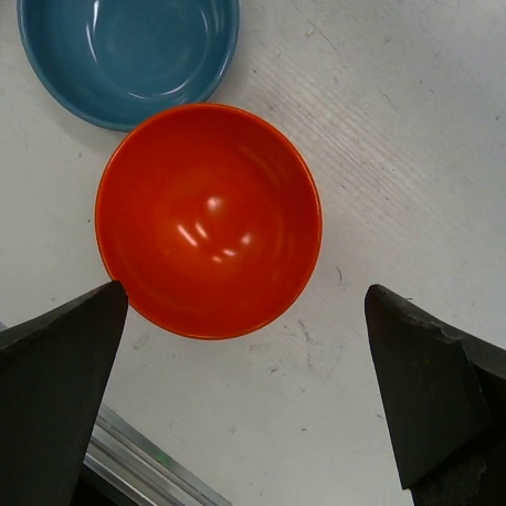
### Is the orange-red bowl located at [209, 227] currently to the right of your hand? Yes or no?
no

### can you tell me if the orange-red bowl located at [209, 227] is down or up from the blue bowl located at [125, 48] in the picture?
down

### which way should the gripper go, right or left, to give the blue bowl located at [125, 48] more room?
right

### Is it true that advancing the gripper 200 mm would make its fingertips undershoot the orange-red bowl located at [209, 227]? Yes or no?
no

